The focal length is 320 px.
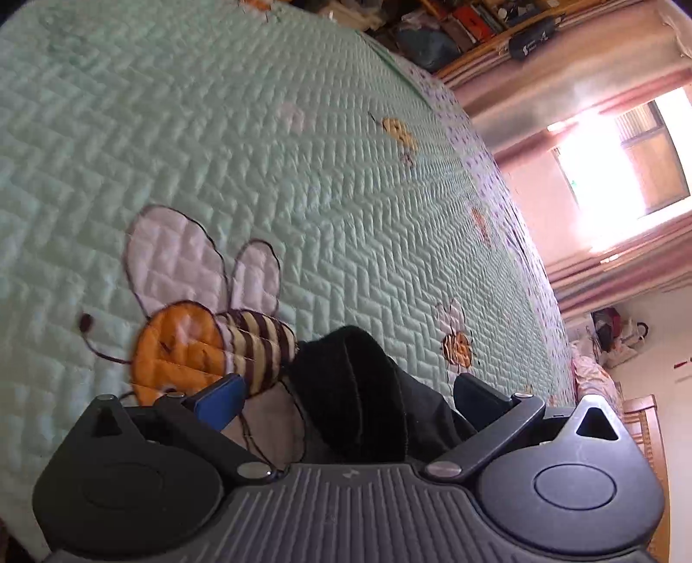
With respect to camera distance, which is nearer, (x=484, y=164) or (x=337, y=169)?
(x=337, y=169)

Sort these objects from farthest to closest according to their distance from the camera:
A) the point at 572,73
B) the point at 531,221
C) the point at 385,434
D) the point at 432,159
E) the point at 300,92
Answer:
the point at 531,221 > the point at 572,73 > the point at 432,159 > the point at 300,92 > the point at 385,434

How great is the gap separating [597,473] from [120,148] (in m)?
0.255

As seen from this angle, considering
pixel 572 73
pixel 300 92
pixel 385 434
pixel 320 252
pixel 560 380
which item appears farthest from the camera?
pixel 572 73

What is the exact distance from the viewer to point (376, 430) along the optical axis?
179mm

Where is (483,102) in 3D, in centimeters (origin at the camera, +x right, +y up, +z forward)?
(88.9, 130.3, 173.2)

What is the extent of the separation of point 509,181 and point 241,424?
2378mm

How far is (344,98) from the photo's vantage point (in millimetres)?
387

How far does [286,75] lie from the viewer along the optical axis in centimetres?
30.8

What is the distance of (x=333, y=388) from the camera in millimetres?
184

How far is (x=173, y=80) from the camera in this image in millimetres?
187

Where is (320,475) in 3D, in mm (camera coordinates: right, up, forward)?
(-6, -36, 59)

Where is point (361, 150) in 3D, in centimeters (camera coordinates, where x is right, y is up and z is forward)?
(1.4, 18.1, 36.9)

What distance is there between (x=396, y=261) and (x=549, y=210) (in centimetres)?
228.4

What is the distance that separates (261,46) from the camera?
0.946 ft

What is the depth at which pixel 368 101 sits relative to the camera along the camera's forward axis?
0.440m

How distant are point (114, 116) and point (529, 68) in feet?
7.711

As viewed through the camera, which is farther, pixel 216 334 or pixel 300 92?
pixel 300 92

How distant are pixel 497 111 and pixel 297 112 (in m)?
2.032

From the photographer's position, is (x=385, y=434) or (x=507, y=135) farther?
(x=507, y=135)

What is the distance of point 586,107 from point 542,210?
2.888ft

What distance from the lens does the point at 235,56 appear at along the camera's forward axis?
0.249 m

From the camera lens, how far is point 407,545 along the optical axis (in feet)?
0.133
